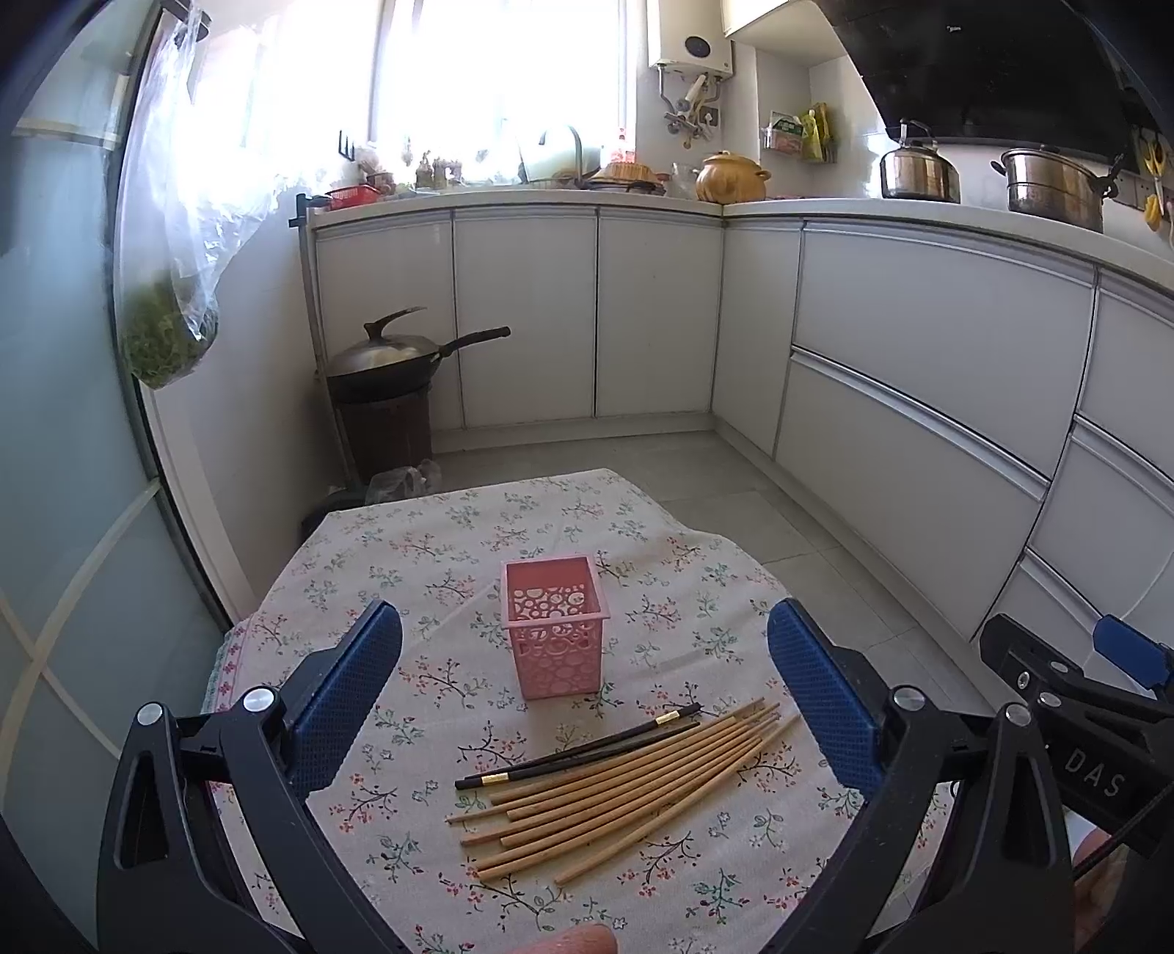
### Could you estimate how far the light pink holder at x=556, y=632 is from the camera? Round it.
~31 cm

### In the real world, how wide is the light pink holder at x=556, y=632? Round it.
~7 cm

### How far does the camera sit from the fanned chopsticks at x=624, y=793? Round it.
~27 cm

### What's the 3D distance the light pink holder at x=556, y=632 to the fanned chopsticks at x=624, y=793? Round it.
~14 cm

